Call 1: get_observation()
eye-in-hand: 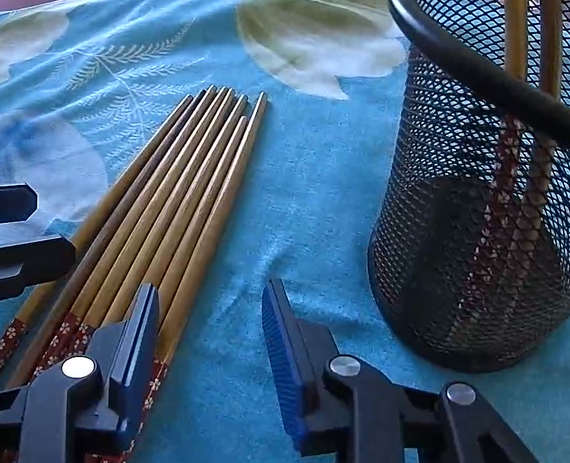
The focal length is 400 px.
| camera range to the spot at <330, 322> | 5.2 inches |
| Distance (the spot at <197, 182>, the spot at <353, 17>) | 6.7 inches |
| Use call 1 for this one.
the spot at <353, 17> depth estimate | 9.4 inches |
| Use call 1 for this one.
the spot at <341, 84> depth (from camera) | 8.2 inches |
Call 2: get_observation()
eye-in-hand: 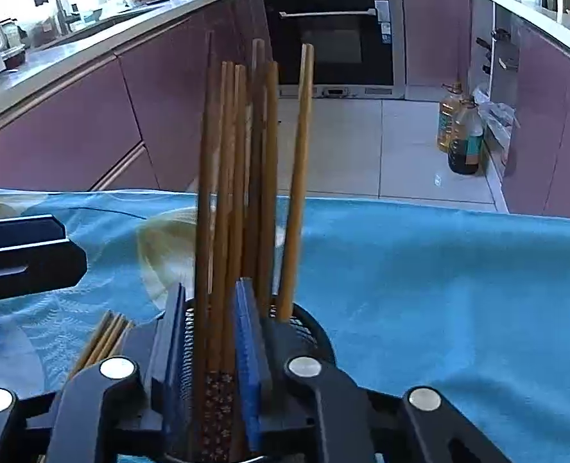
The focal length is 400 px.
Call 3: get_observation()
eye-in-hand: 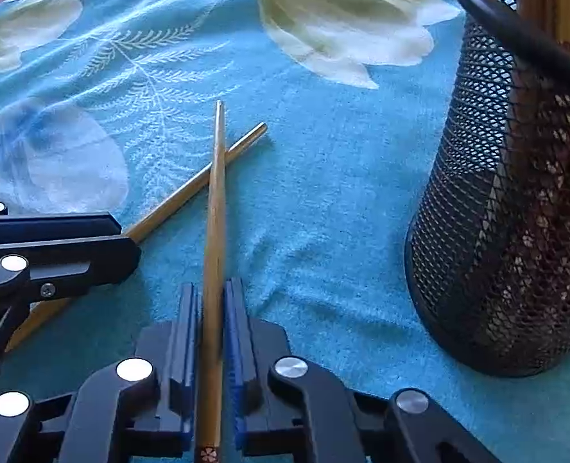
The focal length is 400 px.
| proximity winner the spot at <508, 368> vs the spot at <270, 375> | the spot at <270, 375> |
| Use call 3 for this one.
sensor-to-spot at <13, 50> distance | 10.4 inches |
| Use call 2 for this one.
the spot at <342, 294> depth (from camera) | 11.5 inches |
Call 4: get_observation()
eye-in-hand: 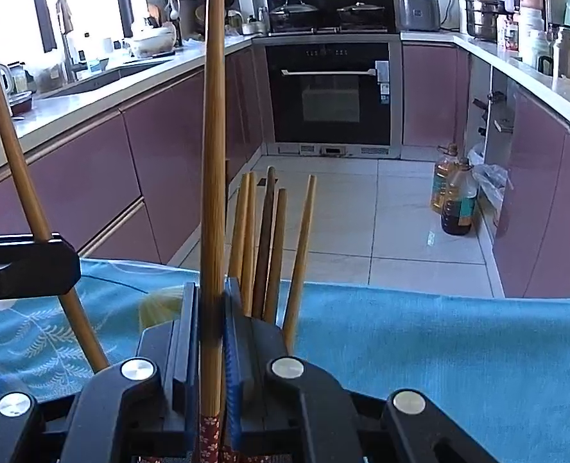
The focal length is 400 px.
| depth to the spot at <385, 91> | 87.9 inches |
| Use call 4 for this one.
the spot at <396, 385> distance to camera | 11.7 inches |
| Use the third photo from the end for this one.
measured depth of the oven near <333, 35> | 85.3 inches |
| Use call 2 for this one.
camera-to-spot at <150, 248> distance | 13.7 inches |
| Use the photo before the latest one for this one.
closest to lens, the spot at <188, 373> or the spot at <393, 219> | the spot at <188, 373> |
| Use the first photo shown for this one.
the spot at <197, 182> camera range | 6.5 inches |
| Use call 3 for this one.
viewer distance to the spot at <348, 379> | 4.5 inches |
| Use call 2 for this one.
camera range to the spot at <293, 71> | 93.5 inches |
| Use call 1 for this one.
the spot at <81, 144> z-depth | 7.6 inches |
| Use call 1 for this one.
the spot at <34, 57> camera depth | 10.4 inches |
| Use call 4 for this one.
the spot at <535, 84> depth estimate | 35.6 inches |
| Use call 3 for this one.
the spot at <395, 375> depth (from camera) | 4.5 inches |
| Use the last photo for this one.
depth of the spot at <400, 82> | 85.7 inches |
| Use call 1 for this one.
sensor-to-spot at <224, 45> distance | 9.5 inches |
